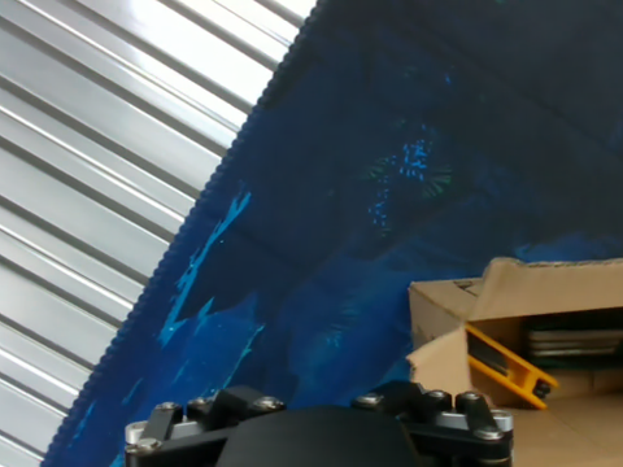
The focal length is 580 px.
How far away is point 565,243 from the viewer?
488mm

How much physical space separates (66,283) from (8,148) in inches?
4.41

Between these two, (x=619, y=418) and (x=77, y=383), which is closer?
(x=619, y=418)

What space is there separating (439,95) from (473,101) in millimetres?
29

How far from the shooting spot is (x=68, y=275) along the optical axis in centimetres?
46.2

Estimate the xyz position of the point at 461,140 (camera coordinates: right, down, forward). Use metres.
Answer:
(0.123, -0.076, 0.479)

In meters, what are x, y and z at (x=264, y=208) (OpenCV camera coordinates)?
(-0.038, -0.020, 0.470)

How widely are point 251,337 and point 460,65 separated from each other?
0.913 ft

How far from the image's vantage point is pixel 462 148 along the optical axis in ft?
1.573

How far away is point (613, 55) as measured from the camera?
48.6cm

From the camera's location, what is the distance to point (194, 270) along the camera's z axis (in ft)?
1.534

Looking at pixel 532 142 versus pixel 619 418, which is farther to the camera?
pixel 532 142

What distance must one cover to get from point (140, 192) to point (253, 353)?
0.512 ft

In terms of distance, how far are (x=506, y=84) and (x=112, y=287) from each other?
0.357 metres

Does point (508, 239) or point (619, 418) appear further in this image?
point (508, 239)

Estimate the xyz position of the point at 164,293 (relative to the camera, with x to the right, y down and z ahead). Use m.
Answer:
(-0.117, 0.048, 0.467)

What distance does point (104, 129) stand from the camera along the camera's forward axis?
0.460 metres

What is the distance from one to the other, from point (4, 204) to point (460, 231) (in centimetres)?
36.0

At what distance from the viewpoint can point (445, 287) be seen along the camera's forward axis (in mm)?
447

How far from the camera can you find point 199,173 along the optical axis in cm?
46.6

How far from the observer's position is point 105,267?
46.4 centimetres
